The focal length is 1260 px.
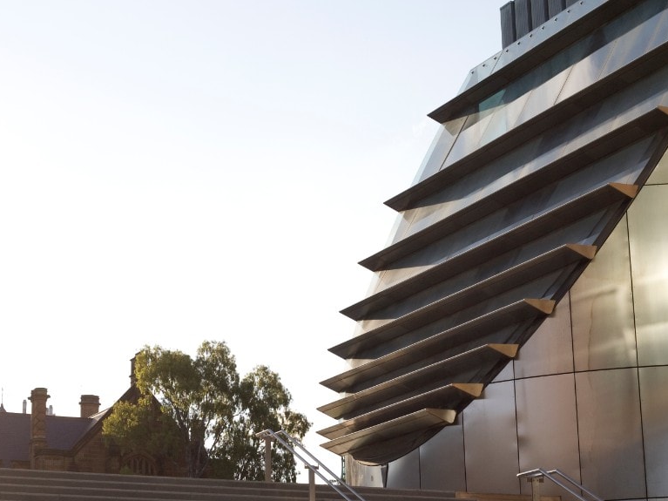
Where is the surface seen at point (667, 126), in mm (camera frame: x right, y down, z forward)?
(5242, -1945, 19618)

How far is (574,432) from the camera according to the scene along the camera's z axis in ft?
63.1

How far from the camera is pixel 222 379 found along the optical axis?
46920 millimetres

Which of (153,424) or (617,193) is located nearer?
(617,193)

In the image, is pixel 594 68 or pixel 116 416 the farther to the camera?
pixel 116 416

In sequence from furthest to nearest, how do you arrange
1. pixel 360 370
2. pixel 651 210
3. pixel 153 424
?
pixel 153 424, pixel 360 370, pixel 651 210

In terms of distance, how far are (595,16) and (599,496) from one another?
30.4ft

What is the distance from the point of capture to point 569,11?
24386 millimetres

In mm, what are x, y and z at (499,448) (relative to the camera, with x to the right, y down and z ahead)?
(2648, 3165, 20045)

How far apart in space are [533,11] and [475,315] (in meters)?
24.0

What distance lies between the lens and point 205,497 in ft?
48.6

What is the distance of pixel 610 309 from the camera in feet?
63.4

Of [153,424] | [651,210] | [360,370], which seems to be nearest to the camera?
[651,210]

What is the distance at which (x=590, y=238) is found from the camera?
19700 mm

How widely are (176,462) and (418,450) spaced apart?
100ft

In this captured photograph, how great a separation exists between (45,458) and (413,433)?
4783 cm

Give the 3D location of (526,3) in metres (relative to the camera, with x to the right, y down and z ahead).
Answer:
(6.67, -8.54, 43.49)

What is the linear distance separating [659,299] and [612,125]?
320cm

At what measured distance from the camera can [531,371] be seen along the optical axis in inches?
784

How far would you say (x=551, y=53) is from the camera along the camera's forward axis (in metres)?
24.4

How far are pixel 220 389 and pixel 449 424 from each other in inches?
1055

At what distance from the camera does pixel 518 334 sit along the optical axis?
20232mm

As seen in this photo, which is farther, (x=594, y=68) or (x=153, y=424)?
(x=153, y=424)
